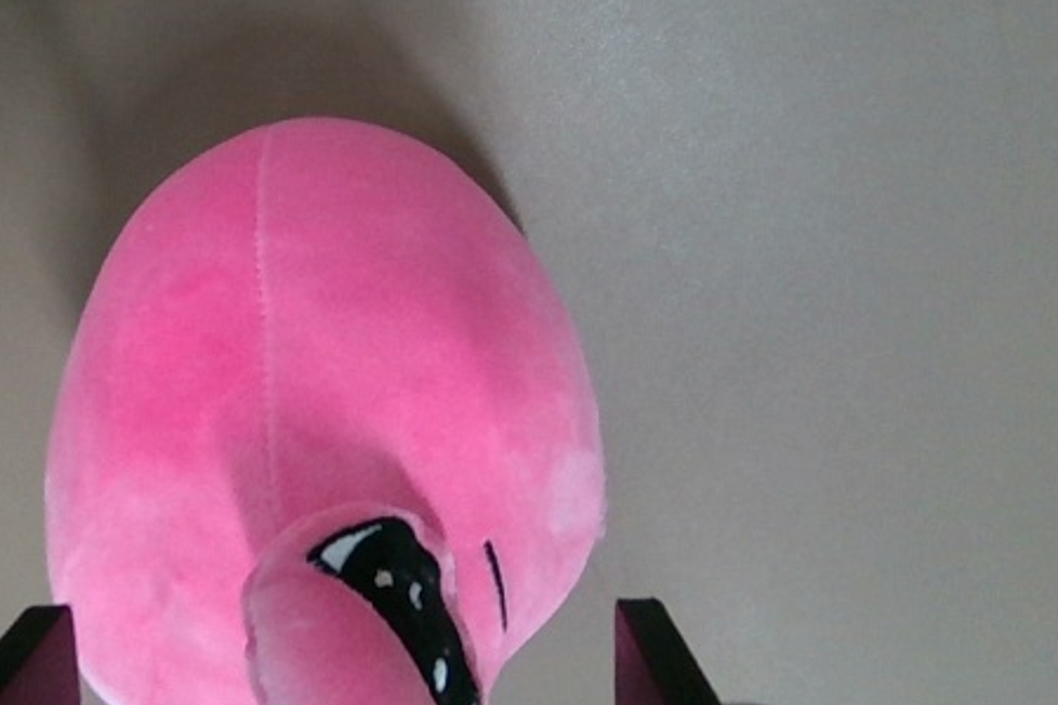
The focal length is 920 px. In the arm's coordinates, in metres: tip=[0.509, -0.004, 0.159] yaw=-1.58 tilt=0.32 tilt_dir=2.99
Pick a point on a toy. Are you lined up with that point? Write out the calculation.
Toy: pixel (323, 482)
Going straight down, the gripper lands at: (346, 616)
Error right in the image ≈ -0.006 m
Error up in the image ≈ 0.012 m
Image right, in the arm's axes = (cos(yaw), sin(yaw)) = (cos(-1.58), sin(-1.58)) = (-0.009, -1.000)
Image up, in the arm's axes = (-sin(yaw), cos(yaw)) = (1.000, -0.009)
Move = error right × image right + error up × image up = -0.006 × (-0.009, -1.000) + 0.012 × (1.000, -0.009) = (0.012, 0.006) m
Target = tip + move = (0.509, -0.004) + (0.012, 0.006) = (0.521, 0.002) m
Length of the move = √(0.012² + 0.006²) = 0.013 m
Lined up (within 0.02 m)? 0.013 < 0.02, so yes
